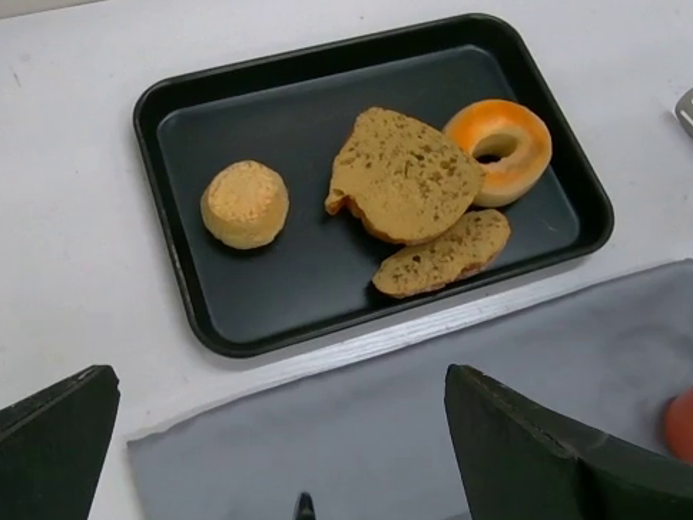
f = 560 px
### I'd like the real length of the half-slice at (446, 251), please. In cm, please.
10.6 cm.

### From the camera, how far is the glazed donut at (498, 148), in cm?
44.8 cm.

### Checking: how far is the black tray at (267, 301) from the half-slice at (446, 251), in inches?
5.4 in.

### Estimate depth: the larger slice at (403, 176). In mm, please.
416 mm.

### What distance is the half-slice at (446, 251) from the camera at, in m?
0.407 m.

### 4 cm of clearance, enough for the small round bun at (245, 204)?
No.

